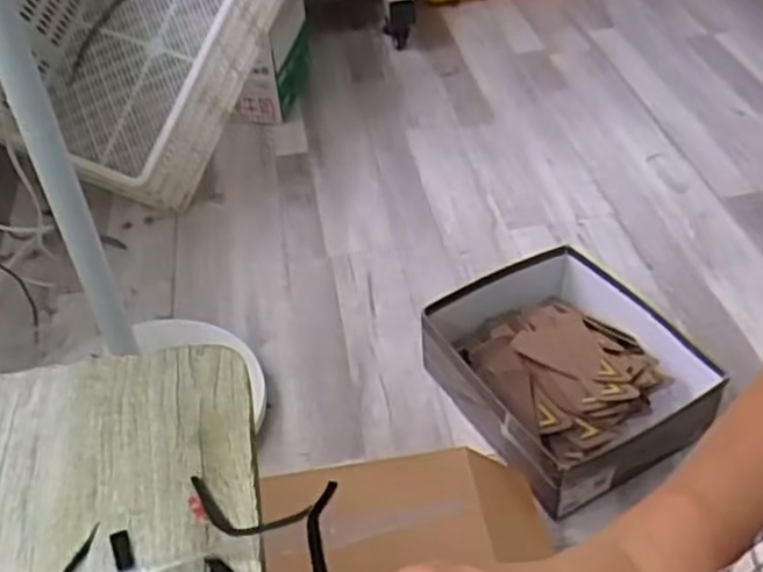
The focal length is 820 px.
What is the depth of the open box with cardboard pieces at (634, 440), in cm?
113.4
